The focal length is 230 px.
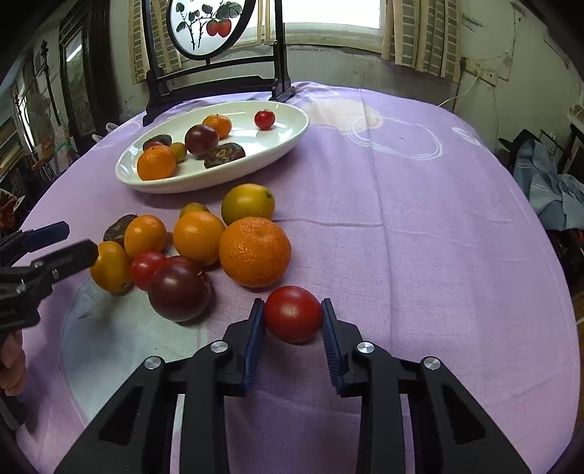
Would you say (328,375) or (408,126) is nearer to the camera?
(328,375)

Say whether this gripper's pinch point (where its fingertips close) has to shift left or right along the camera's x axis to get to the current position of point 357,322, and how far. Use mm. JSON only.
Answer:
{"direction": "right", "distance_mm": 37}

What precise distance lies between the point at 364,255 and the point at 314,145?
0.553 ft

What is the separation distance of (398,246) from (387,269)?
0.084ft

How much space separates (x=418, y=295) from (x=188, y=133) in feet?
0.904

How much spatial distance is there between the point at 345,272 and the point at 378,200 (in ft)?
0.281

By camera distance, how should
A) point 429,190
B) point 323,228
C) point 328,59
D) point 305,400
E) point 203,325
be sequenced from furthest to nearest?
point 328,59 → point 429,190 → point 323,228 → point 203,325 → point 305,400

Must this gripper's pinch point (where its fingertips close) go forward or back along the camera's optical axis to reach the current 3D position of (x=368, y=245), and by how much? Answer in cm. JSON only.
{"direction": "forward", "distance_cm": 3.2}

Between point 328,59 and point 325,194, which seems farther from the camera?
point 328,59

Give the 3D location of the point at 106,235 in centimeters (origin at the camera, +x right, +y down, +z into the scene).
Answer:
(-16.6, -1.1, 15.0)

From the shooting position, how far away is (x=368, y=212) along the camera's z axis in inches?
7.16

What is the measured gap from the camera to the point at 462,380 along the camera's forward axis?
8.8 centimetres

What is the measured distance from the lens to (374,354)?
2.84 inches

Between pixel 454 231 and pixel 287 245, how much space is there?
0.151m

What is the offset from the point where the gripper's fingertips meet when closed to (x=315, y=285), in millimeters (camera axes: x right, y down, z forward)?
(13, -13, 12)

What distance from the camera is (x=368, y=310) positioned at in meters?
0.129

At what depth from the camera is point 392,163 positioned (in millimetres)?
228

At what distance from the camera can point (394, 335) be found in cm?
11.7

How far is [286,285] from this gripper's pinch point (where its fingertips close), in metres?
0.019

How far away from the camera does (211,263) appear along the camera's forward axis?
0.465 ft

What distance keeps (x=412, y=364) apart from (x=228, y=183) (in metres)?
0.209

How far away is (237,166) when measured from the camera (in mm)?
173

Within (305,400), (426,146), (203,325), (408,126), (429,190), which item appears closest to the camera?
(305,400)

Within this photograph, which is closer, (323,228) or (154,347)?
(154,347)

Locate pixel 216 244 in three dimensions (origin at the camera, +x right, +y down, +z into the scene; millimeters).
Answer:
(-48, -3, 135)

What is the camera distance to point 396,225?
0.562 feet

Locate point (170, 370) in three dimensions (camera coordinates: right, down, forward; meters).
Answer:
(-0.047, 0.046, 0.067)
